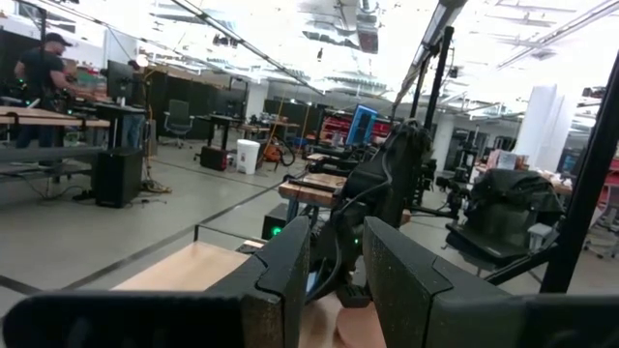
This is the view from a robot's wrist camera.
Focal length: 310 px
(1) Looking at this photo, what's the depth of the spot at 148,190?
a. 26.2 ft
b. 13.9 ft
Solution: b
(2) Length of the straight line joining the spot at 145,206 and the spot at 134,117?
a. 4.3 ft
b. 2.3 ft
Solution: a
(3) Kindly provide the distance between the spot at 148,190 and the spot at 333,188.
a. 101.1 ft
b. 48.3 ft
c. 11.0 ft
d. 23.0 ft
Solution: c
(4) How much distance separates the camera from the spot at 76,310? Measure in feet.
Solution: 0.1 ft
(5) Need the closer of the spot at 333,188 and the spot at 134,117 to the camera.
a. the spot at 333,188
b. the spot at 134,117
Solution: a
